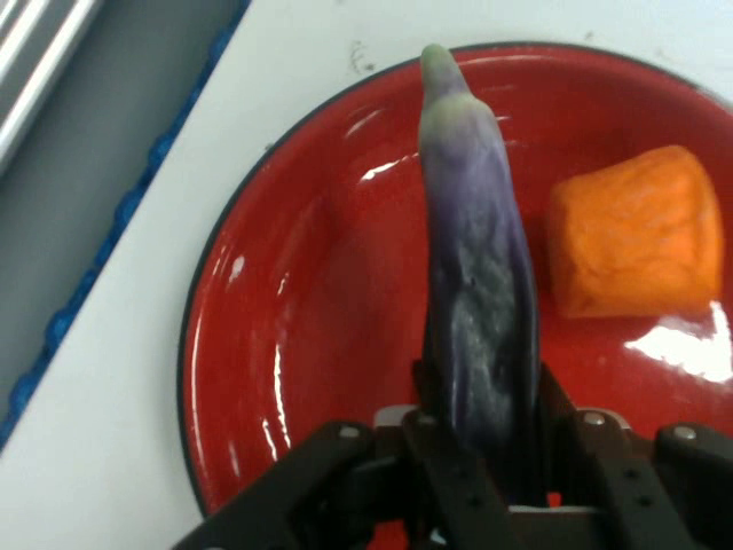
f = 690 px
Say how far the eggplant located at 475,288 is from pixel 372,22. Round it.
8 in

Does the photo show a red plate?
yes

